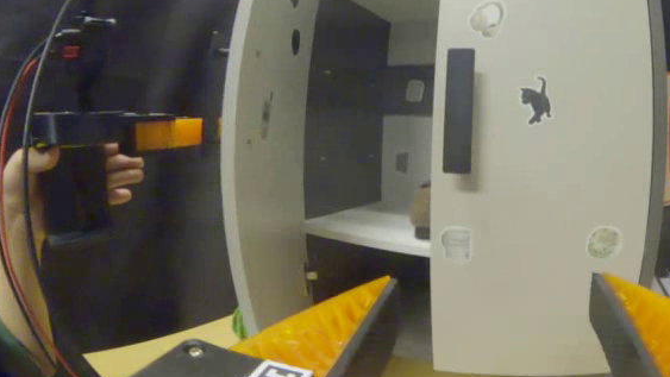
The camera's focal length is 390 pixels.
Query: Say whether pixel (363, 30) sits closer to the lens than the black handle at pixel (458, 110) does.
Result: no
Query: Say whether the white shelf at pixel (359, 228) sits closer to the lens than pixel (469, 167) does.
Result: no
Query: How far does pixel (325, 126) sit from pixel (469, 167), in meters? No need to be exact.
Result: 0.35 m
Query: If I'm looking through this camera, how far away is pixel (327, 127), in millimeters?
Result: 657 mm
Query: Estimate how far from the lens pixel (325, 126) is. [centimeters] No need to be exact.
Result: 65 cm
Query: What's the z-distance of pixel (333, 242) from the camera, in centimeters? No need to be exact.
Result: 69 cm
